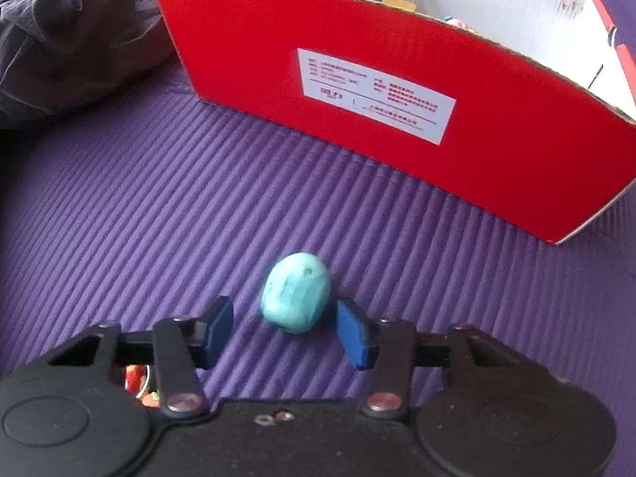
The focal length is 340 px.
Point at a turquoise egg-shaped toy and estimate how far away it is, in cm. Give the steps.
Pixel: (295, 299)
Endpoints: (280, 327), (313, 254)
Apparent size = √((313 - 280)² + (327 - 254)²) = 80 px
Physical size ≈ 3.8 cm
Distance from the camera = focal length · physical size / apparent size = 340 · 3.8 / 80 = 16.1 cm
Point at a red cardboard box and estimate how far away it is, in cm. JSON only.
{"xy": [385, 119], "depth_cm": 16.5}
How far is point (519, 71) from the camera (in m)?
0.094
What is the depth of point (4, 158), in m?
0.263
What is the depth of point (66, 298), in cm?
18.7
